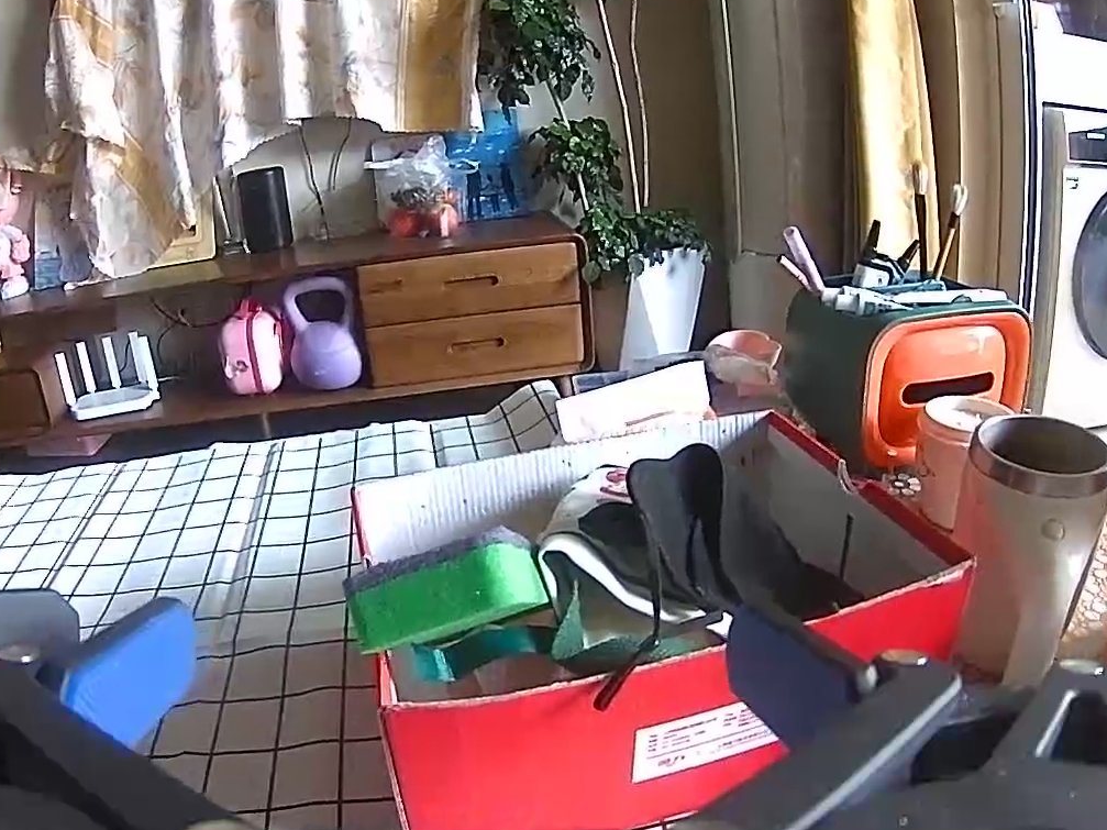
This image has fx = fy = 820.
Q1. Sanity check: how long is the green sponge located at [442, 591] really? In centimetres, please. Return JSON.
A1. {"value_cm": 7.1}

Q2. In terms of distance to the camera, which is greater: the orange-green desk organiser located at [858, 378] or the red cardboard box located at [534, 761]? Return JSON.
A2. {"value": "orange-green desk organiser"}

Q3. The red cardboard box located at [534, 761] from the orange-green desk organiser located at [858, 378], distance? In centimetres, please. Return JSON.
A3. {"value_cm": 40.1}

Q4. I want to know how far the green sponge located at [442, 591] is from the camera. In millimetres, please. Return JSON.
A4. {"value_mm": 287}

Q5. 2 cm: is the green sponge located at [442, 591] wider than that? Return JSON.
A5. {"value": true}

